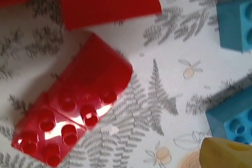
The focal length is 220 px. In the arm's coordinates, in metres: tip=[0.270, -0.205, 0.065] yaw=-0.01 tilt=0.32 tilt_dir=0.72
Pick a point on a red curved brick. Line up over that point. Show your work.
Red curved brick: at (76, 109)
Where the gripper would land: (85, 120)
Gap right in the picture ≈ -0.004 m
Gap up in the picture ≈ 0.006 m
Picture right, in the arm's axes = (cos(yaw), sin(yaw)) = (cos(-0.01), sin(-0.01)) = (1.000, -0.010)
Picture up, in the arm's axes = (-sin(yaw), cos(yaw)) = (0.010, 1.000)
Move = gap right × picture right + gap up × picture up = -0.004 × (1.000, -0.010) + 0.006 × (0.010, 1.000) = (-0.004, 0.006) m
New position = tip + move = (0.270, -0.205) + (-0.004, 0.006) = (0.266, -0.199) m
Length of the move = √((-0.004)² + 0.006²) = 0.007 m
Lined up before moving (within 0.02 m)? 0.007 < 0.02, so yes
